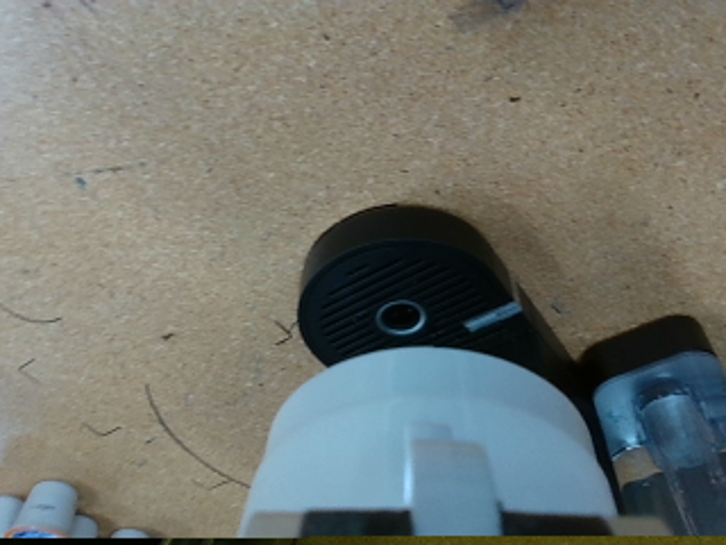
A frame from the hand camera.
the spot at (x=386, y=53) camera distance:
319 mm
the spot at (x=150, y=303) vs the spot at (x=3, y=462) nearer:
the spot at (x=150, y=303)
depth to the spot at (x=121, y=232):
387 mm
